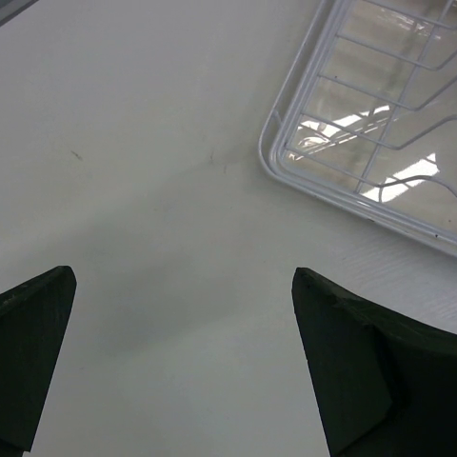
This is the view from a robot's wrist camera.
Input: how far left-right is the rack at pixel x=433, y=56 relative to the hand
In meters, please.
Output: 0.194 m to the right
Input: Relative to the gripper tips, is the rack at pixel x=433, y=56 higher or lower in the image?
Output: higher
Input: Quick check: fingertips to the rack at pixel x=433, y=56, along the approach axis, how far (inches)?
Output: 8.2 in
